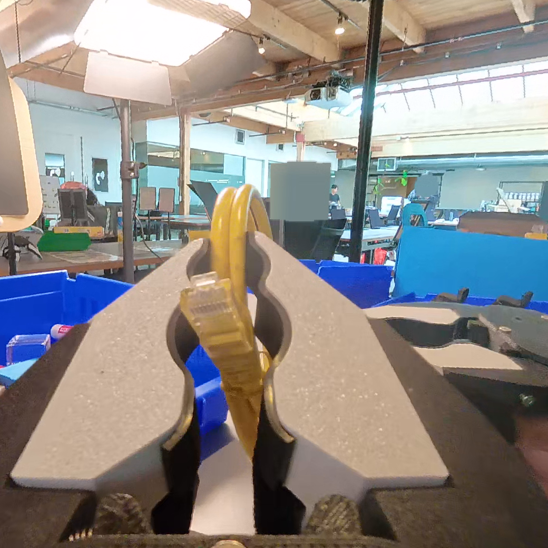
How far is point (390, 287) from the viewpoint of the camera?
40.64 inches

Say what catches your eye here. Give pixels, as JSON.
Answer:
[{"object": "coiled yellow network cable", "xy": [233, 329]}]

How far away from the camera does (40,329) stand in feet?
1.58

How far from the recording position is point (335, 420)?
0.07 metres

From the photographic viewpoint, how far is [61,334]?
464 millimetres

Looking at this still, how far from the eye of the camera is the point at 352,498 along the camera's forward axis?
0.06 metres

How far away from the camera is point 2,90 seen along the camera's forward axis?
0.59 metres

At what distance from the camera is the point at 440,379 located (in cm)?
8.4
